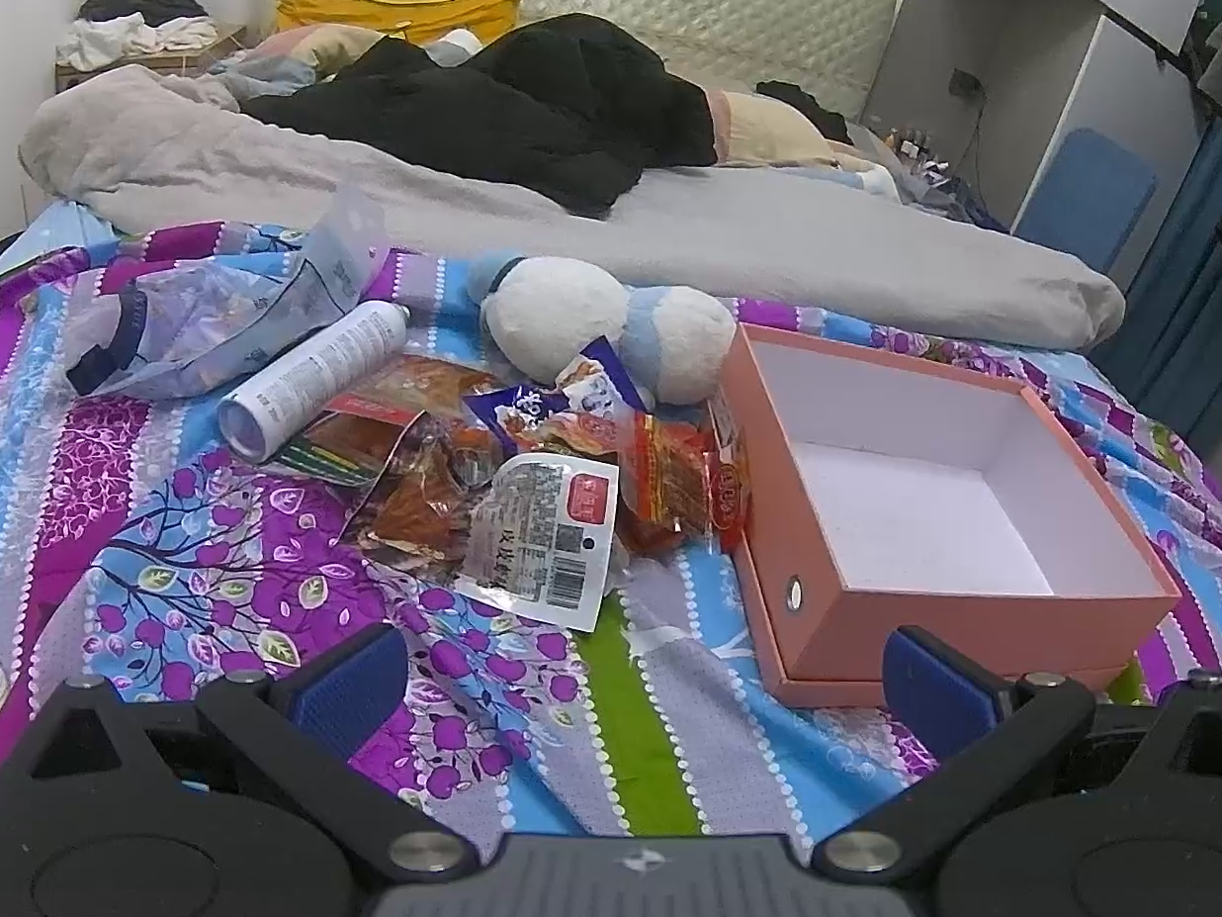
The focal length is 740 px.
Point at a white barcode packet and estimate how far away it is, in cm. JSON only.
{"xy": [546, 536], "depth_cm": 48.8}
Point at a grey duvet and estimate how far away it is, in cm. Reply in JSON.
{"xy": [650, 225], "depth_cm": 92.1}
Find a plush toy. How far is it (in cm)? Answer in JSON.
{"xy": [600, 328], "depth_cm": 64.8}
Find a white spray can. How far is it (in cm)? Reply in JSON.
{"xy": [308, 383], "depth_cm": 54.5}
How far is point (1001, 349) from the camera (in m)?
1.058
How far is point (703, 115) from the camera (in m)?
1.052
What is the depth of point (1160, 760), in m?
0.065
